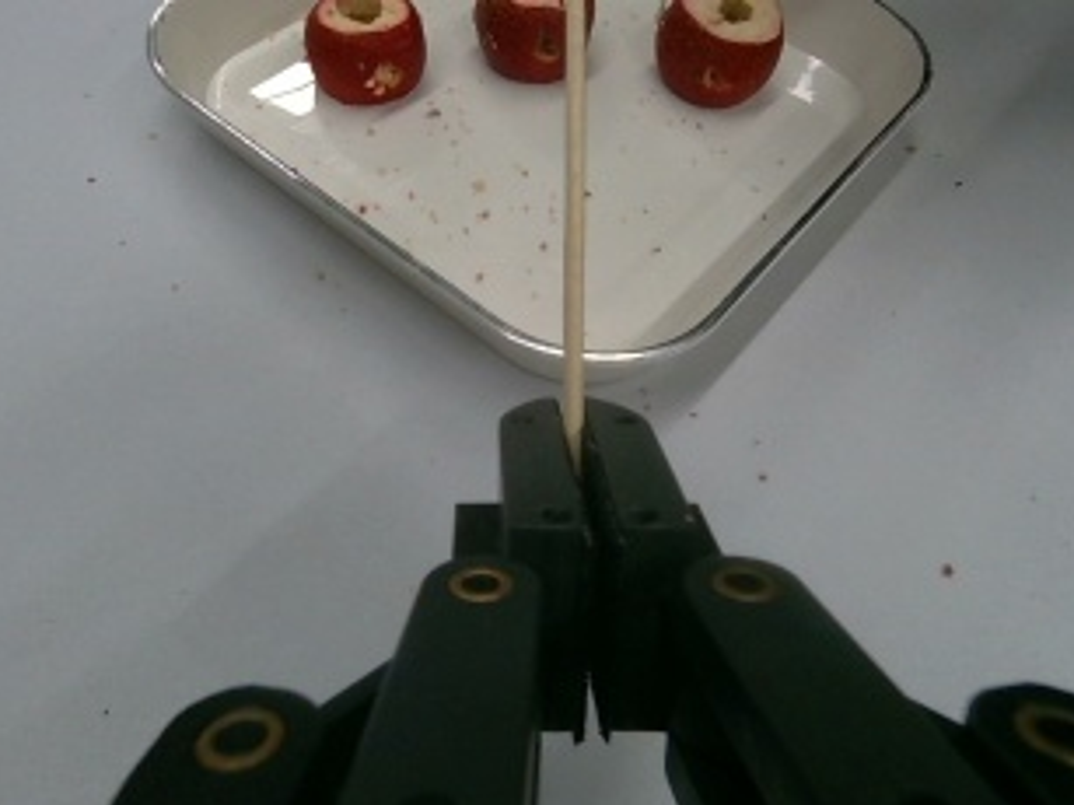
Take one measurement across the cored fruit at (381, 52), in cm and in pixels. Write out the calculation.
Real size ~ 2.8 cm
Opposite edges: (306, 52), (425, 52)
Size in pixels = 425 - 306 = 119 px
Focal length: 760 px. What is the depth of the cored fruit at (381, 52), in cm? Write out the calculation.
Depth = focal length * real size / size in pixels = 760 * 2.8 / 119 = 17.9 cm
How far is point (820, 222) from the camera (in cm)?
18.2
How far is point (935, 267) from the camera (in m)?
0.177
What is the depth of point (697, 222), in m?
0.175
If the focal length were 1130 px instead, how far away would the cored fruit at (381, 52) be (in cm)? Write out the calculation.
Depth = focal length * real size / size in pixels = 1130 * 2.8 / 119 = 26.6 cm
